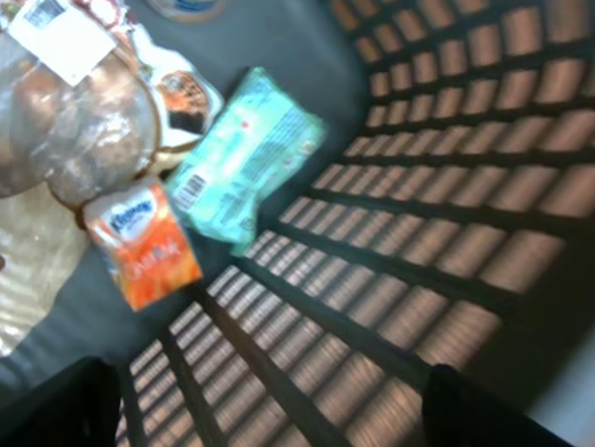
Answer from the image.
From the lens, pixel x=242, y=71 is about 13in away.
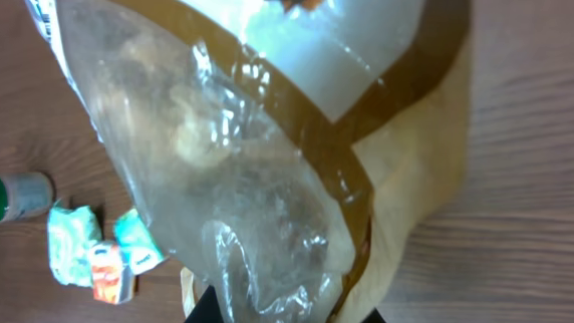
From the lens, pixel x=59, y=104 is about 19in away.
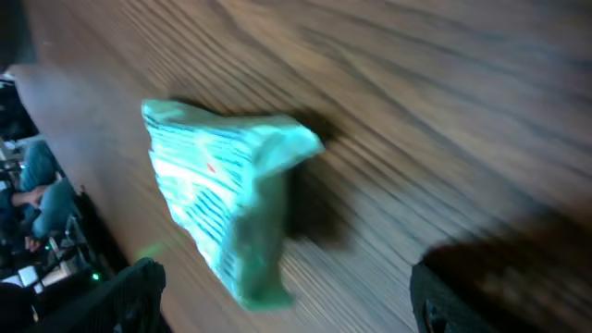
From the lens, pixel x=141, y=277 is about 3in away.
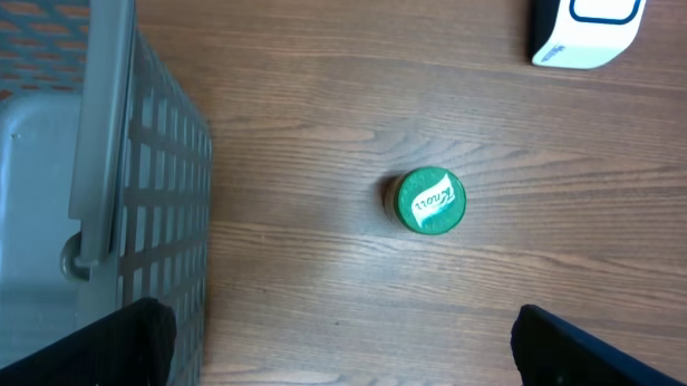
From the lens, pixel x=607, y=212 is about 17in away.
